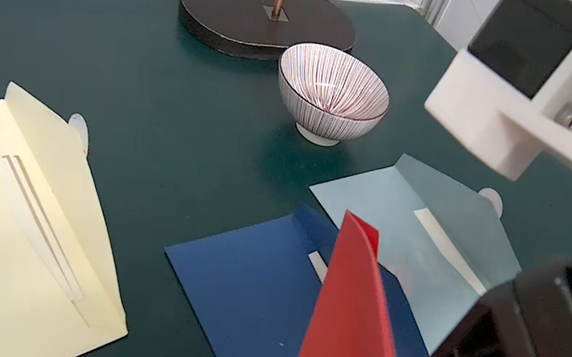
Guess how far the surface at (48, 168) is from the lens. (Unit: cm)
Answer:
37.1
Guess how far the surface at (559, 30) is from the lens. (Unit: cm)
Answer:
11.8
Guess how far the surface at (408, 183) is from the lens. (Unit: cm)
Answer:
48.5
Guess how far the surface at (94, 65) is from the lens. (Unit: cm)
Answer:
48.7
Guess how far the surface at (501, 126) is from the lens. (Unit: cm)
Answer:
12.4
